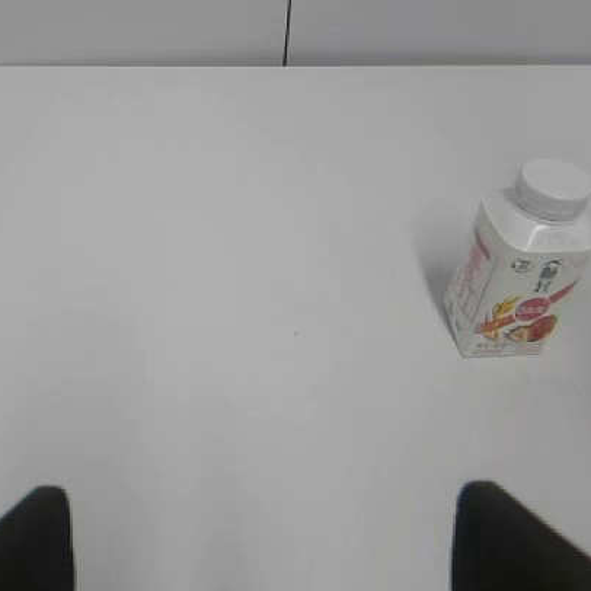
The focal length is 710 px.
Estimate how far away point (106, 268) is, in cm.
50.1
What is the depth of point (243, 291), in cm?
49.0
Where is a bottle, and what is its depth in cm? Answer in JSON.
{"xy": [516, 283], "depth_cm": 41.0}
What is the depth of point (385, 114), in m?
0.644
